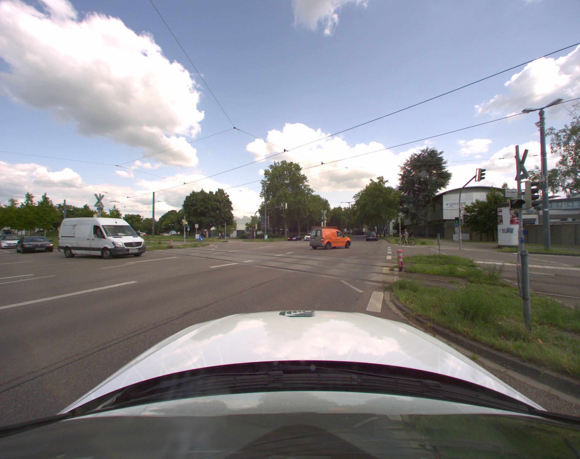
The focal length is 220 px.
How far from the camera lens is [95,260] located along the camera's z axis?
12.3 m

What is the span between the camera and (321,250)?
17.1 metres

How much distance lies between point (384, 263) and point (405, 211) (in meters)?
38.0

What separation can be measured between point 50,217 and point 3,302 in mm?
36388

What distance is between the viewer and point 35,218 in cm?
2868

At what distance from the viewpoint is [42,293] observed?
17.9ft

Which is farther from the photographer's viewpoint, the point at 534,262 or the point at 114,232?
the point at 114,232

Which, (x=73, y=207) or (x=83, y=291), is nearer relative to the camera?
(x=83, y=291)

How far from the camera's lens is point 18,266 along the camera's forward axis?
10669mm

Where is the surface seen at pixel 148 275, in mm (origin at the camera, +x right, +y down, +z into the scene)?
(-5099, 1627, 7602)

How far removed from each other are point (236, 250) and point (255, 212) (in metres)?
19.6

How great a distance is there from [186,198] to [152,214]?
9.00 meters

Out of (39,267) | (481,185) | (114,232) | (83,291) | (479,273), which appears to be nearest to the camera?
(83,291)

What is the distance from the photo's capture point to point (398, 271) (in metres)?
8.25

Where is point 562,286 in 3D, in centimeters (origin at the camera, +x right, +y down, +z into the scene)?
(718, 155, 581)

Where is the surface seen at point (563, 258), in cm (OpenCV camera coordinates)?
(1493, 166, 1205)

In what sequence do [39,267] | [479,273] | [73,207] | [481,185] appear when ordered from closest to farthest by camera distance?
1. [479,273]
2. [39,267]
3. [481,185]
4. [73,207]

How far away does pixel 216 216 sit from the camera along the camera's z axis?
52.8 meters

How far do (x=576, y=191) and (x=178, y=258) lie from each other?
116 feet

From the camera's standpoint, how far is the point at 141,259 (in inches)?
496

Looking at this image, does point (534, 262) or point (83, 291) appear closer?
point (83, 291)

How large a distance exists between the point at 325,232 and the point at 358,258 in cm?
608

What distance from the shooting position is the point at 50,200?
97.9 feet
